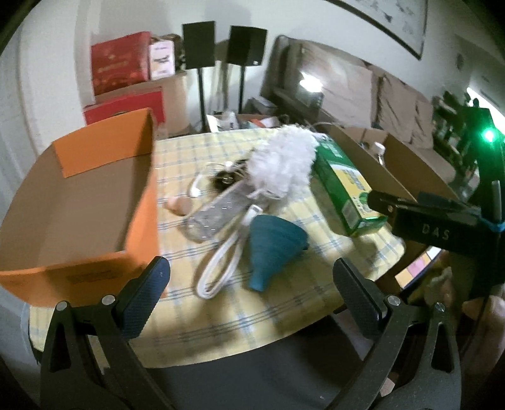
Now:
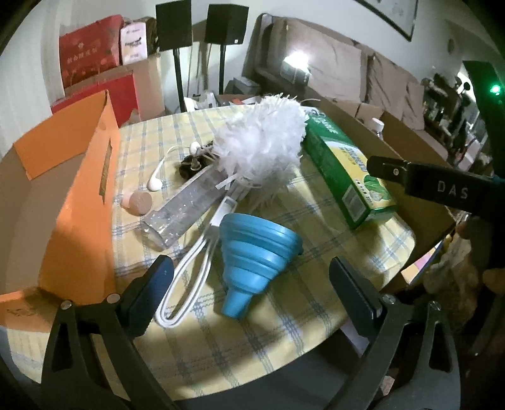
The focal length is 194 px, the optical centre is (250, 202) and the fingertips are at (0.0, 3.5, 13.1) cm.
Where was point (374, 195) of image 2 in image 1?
[366, 208]
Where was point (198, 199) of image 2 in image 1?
[230, 205]
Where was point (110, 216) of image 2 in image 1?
[155, 215]
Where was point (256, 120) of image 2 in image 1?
[277, 147]
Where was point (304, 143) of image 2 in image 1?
[314, 165]
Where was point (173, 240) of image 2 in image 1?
[210, 235]
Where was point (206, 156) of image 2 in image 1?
[237, 173]
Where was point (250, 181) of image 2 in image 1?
[272, 194]
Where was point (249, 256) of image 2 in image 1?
[269, 248]
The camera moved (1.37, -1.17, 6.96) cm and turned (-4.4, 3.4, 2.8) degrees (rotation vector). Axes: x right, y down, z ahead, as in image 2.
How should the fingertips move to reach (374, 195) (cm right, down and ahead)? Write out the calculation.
Match in image 1: (366, 208)
Lens distortion: large, but it mostly cancels out here
With the camera's turn undone = (366, 208) rotated by (4.4, -3.4, -2.8) degrees = (351, 188)
Parallax in x = 351 - 374 = -23 px
Pixels from centre = 351 - 250 = 101 px
Depth = (focal length * move right - pixels from centre * move ahead) / parallax = (194 * 1.37 - 101 * 6.96) / (-23) = (265.78 - 702.96) / (-23) = -437.18 / (-23) = 19.0 cm
Right of the camera ≈ 14.3 cm
Down from the camera ≈ -0.7 cm
Offset = (right, down, depth) - fingertips = (14.3, -0.7, 19.0) - (0.0, 3.5, 13.1) = (14.3, -4.2, 5.9) cm
Between the fingers? no
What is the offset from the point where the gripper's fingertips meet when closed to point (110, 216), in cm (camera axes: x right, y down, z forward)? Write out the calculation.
Match in image 1: (155, 215)
Lens distortion: too large to triangulate
Estimated depth ≈ 18.6 cm
Right of the camera ≈ -16.5 cm
Down from the camera ≈ 1.7 cm
Offset = (right, down, depth) - fingertips = (-16.5, 1.7, 18.6) - (0.0, 3.5, 13.1) = (-16.5, -1.8, 5.5) cm
Between the fingers? no
